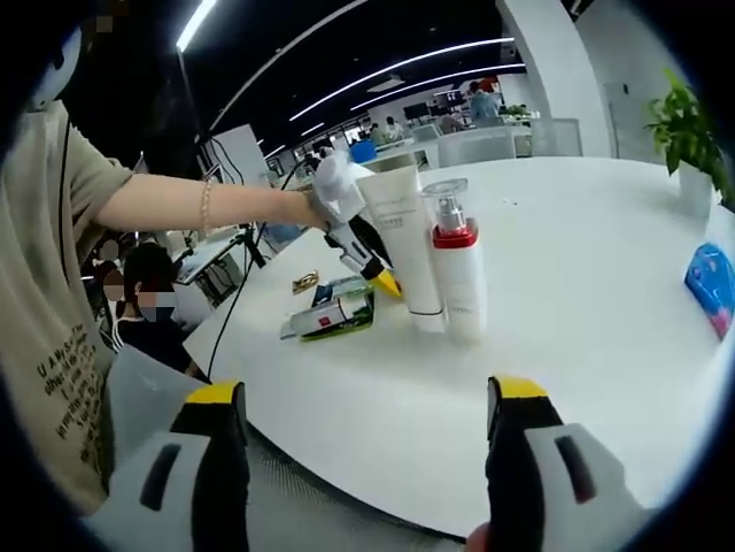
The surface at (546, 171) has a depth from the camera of 0.578 m.
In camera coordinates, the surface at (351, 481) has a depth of 0.155 m.
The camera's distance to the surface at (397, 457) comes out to 0.165 m.
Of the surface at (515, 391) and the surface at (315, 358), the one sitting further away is the surface at (315, 358).
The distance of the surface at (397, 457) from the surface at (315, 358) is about 0.180 m.
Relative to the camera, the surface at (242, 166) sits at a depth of 3.647 m.
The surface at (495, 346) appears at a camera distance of 0.222 m.
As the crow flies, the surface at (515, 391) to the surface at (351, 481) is 0.171 m.
